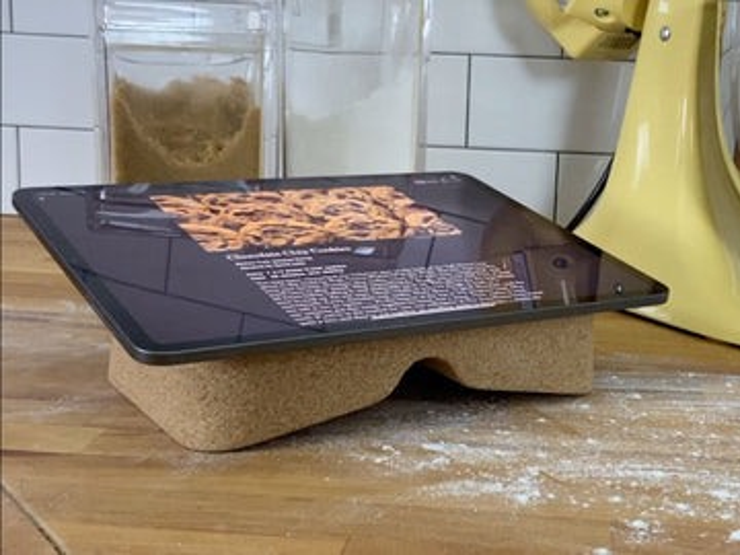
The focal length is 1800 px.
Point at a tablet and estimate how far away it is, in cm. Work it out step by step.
Location: (317, 260)
Endpoints: (52, 253), (662, 290)
Span in pixels = sqrt((662 - 52)^2 + (290 - 253)^2) = 611 px
Physical span ≈ 29.2 cm
Depth = focal length * physical span / span in pixels = 1800 * 29.2 / 611 = 86.0 cm
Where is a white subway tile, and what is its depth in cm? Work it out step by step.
Location: (547, 103)
Endpoints: (469, 107), (625, 103)
Span in pixels = sqrt((625 - 469)^2 + (107 - 103)^2) = 156 px
Physical span ≈ 10.7 cm
Depth = focal length * physical span / span in pixels = 1800 * 10.7 / 156 = 123.5 cm
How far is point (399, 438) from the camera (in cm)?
84.0
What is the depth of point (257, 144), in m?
1.092
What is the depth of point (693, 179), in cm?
104.7
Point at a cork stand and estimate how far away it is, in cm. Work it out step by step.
Location: (344, 379)
Endpoints: (134, 403), (590, 346)
Span in pixels = sqrt((590 - 134)^2 + (403 - 346)^2) = 460 px
Physical span ≈ 21.1 cm
Depth = focal length * physical span / span in pixels = 1800 * 21.1 / 460 = 82.6 cm
